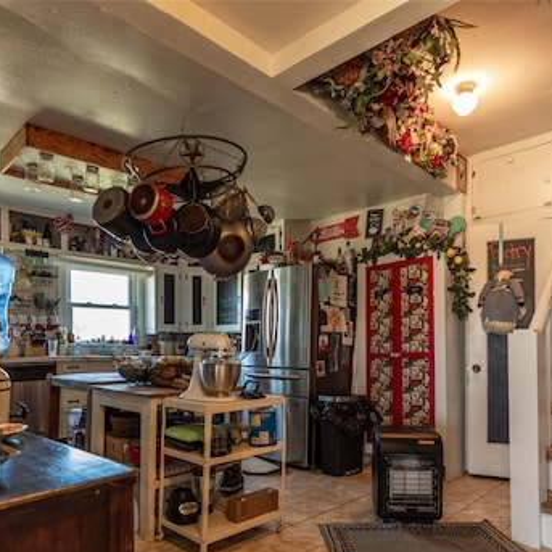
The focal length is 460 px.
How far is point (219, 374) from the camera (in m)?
2.555
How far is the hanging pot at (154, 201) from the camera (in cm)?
258.8
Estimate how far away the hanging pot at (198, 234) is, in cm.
278.1
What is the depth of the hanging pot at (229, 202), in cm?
291.4
